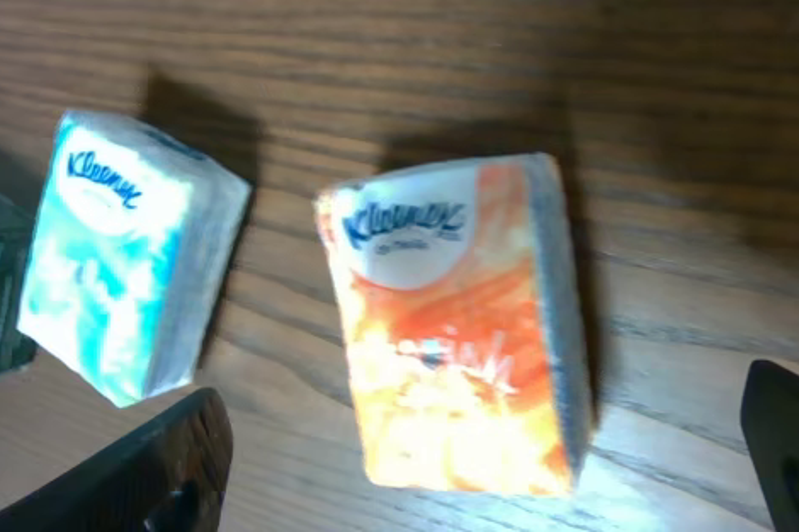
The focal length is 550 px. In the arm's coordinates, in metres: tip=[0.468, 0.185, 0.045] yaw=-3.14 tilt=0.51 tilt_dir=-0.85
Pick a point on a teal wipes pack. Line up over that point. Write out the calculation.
Teal wipes pack: pixel (143, 203)
Spot straight below the gripper: (506, 384)
Error right in the picture ≈ -0.100 m
Error up in the picture ≈ 0.036 m
Picture right, in the arm's axes = (cos(yaw), sin(yaw)) = (cos(-3.14), sin(-3.14)) = (-1.000, -0.002)
Picture up, in the arm's axes = (-sin(yaw), cos(yaw)) = (0.002, -1.000)
Move = error right × picture right + error up × picture up = -0.100 × (-1.000, -0.002) + 0.036 × (0.002, -1.000) = (0.100, -0.036) m
Goal = tip + move = (0.468, 0.185) + (0.100, -0.036) = (0.568, 0.149) m
Distance to move = √(0.100² + (-0.036)²) = 0.106 m
Lined up to begin with (within 0.02 m)? 0.106 ≥ 0.02, so no
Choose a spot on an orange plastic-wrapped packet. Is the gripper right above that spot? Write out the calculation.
Orange plastic-wrapped packet: pixel (446, 233)
Spot straight below the gripper: (506, 384)
Error right in the picture ≈ -0.012 m
Error up in the picture ≈ 0.031 m
Picture right, in the arm's axes = (cos(yaw), sin(yaw)) = (cos(-3.14), sin(-3.14)) = (-1.000, -0.002)
Picture up, in the arm's axes = (-sin(yaw), cos(yaw)) = (0.002, -1.000)
Move = error right × picture right + error up × picture up = -0.012 × (-1.000, -0.002) + 0.031 × (0.002, -1.000) = (0.012, -0.031) m
Goal = tip + move = (0.468, 0.185) + (0.012, -0.031) = (0.480, 0.154) m
Distance to move = √(0.012² + (-0.031)²) = 0.033 m
Lined up (within 0.02 m)? 0.033 ≥ 0.02, so no
